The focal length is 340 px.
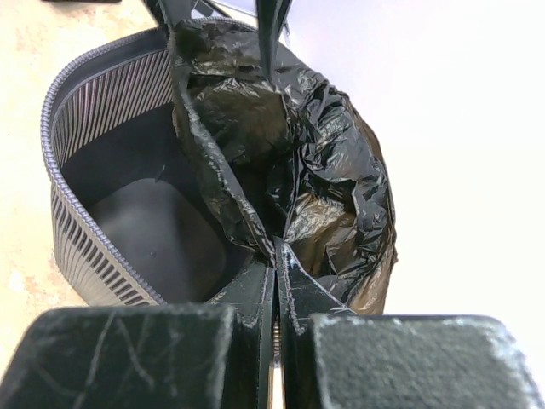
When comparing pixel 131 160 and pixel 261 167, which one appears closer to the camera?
pixel 261 167

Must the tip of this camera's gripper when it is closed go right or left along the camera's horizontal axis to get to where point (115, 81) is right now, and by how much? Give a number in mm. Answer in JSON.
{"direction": "left", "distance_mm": 116}

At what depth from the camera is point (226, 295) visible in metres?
0.088

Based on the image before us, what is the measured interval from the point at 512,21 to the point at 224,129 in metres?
0.539

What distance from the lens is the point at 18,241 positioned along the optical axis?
0.392 meters

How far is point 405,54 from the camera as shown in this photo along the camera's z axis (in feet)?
2.081

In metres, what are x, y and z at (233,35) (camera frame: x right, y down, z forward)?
(-0.030, -0.116, 0.221)

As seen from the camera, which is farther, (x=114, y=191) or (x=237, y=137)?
(x=114, y=191)

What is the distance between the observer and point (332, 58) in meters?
0.771

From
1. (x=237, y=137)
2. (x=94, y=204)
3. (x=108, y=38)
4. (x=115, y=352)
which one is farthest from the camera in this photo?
(x=108, y=38)

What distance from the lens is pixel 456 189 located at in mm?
576

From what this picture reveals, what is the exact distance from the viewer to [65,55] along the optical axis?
19.58 inches

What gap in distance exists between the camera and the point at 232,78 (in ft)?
0.694

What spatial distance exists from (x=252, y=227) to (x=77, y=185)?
0.297m

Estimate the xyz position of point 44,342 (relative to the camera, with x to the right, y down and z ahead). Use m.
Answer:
(-0.022, 0.013, 0.032)

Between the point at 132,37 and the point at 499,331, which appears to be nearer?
the point at 499,331

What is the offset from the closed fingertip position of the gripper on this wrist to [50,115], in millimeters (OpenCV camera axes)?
(-125, -70, 33)

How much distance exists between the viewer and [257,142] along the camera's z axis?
220 millimetres

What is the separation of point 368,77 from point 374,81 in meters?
0.018

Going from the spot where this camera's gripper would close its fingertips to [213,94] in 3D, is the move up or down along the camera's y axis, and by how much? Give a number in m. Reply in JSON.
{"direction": "up", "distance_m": 0.090}

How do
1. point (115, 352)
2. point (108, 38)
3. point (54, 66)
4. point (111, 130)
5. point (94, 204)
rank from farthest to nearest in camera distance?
point (108, 38) > point (54, 66) > point (94, 204) > point (111, 130) > point (115, 352)

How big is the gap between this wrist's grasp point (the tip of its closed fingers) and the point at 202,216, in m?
0.411

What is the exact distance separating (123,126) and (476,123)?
0.532 metres

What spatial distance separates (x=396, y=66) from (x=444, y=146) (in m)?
0.191

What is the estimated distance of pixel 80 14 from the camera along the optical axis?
0.535 m

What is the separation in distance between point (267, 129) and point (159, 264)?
333mm

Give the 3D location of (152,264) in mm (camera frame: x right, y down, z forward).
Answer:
(-180, 77, 472)
